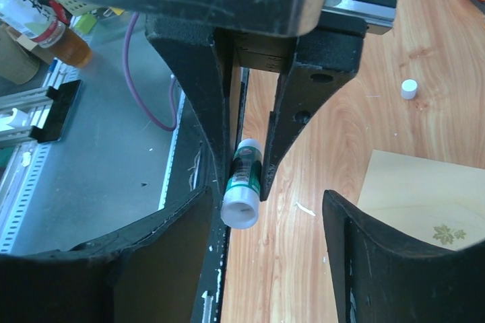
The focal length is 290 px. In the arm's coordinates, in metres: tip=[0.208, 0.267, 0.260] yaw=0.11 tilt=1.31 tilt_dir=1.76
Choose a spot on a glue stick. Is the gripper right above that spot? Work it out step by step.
Glue stick: pixel (240, 208)
Where the gripper would land: (330, 251)
Gap right in the image ~ -0.012 m
Gap up in the image ~ -0.008 m (measured in the arm's xy plane; from this camera angle, the point appears above the landing spot)
Image right, in the arm's axes = (cos(yaw), sin(yaw)) = (cos(0.11), sin(0.11)) = (0.994, 0.110)
Image up, in the arm's axes = (-sin(yaw), cos(yaw)) = (-0.110, 0.994)
Move = gap right * image right + gap up * image up = -0.012 * (0.994, 0.110) + (-0.008) * (-0.110, 0.994) = (-0.011, -0.009) m
Goal = tip + move = (0.208, 0.267) + (-0.011, -0.009) = (0.197, 0.258) m
Distance to move = sqrt((-0.011)**2 + (-0.009)**2) = 0.014 m
Lined up (within 0.02 m)? 0.014 < 0.02, so yes
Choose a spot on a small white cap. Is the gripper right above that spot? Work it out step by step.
Small white cap: pixel (408, 84)
Where the gripper would land: (330, 251)
Gap right in the image ~ 0.126 m
Gap up in the image ~ 0.214 m
Image right, in the arm's axes = (cos(yaw), sin(yaw)) = (cos(0.11), sin(0.11)) = (0.994, 0.110)
Image up, in the arm's axes = (-sin(yaw), cos(yaw)) = (-0.110, 0.994)
Move = gap right * image right + gap up * image up = 0.126 * (0.994, 0.110) + 0.214 * (-0.110, 0.994) = (0.102, 0.227) m
Goal = tip + move = (0.208, 0.267) + (0.102, 0.227) = (0.310, 0.494) m
Distance to move = sqrt(0.102**2 + 0.227**2) = 0.249 m
Lined up (within 0.02 m)? 0.249 >= 0.02, so no
